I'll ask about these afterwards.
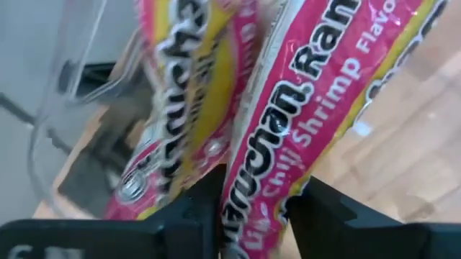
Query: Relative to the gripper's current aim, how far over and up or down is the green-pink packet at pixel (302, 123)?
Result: Shift it 0.8 cm to the right and 3.7 cm up.
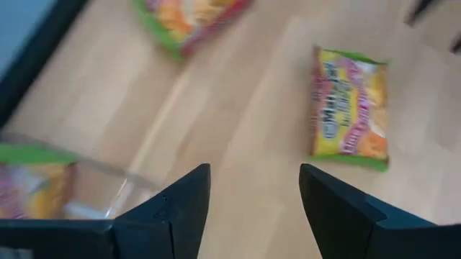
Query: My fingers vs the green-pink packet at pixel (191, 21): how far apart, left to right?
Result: Maybe 6.3 cm to the left.
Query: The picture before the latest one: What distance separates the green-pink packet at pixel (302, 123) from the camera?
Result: 6.1 cm or so.
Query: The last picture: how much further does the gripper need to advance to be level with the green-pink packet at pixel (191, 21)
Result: Estimated 22.4 cm.
